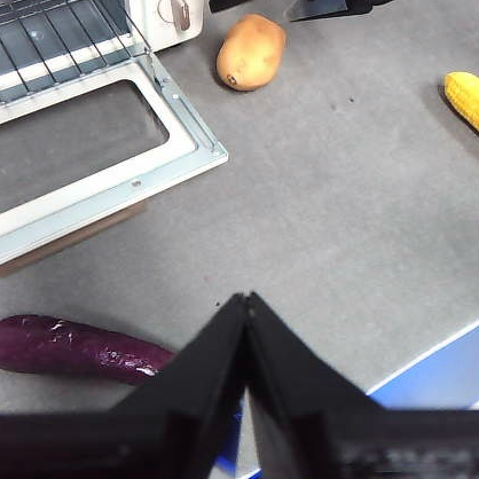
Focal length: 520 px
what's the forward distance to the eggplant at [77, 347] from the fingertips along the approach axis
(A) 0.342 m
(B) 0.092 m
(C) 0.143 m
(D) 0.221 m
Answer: D
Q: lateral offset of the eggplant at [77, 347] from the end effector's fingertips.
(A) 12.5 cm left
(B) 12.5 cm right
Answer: A
